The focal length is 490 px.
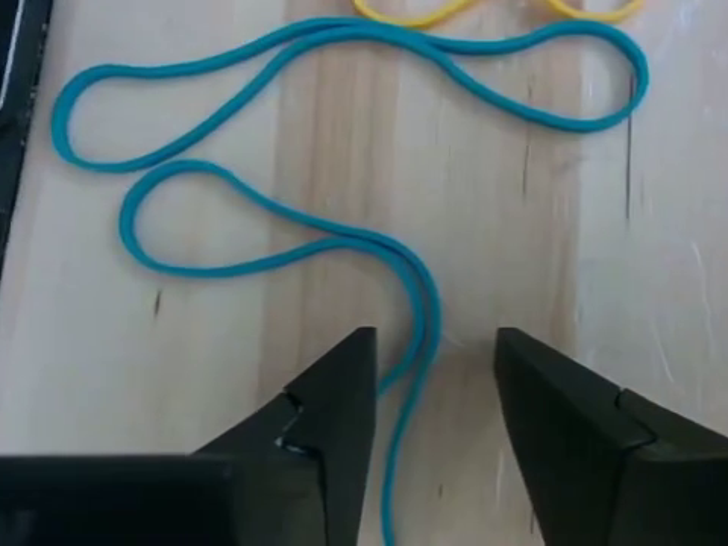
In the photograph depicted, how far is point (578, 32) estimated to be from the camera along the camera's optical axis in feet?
0.375

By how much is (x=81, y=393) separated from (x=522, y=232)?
0.111 metres

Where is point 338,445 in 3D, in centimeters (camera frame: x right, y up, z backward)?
(-0.3, -2.3, -6.6)

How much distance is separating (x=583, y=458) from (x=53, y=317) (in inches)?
4.83

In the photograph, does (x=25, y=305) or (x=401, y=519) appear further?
(x=25, y=305)

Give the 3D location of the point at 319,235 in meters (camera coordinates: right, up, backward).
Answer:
(-0.010, 0.009, -0.118)

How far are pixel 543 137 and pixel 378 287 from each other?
0.052 m

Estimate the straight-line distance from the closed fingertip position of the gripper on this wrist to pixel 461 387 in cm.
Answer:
0.8

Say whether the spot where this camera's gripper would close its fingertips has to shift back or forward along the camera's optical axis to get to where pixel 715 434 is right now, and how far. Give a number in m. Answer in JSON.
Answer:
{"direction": "back", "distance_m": 0.047}

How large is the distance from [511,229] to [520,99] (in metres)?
0.032

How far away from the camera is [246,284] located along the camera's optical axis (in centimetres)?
11.9

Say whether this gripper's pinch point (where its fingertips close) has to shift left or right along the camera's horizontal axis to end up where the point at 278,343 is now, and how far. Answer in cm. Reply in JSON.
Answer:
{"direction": "left", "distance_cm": 3.9}

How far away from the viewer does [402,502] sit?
10.7cm

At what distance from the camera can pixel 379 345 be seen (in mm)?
113

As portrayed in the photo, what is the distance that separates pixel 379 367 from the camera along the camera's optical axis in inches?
4.40

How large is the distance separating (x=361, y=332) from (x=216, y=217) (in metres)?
0.049

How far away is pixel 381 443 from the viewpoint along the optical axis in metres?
0.110

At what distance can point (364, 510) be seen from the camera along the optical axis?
0.108 m

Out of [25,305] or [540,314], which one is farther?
[25,305]

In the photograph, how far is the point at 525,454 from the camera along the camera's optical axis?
0.089 meters

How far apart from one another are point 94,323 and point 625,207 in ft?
0.422

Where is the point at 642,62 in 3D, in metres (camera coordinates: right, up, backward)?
(0.065, 0.049, -0.109)

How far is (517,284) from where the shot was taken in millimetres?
109

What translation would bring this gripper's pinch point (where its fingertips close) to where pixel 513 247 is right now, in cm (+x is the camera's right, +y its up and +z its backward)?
(1.5, 2.4, -0.2)
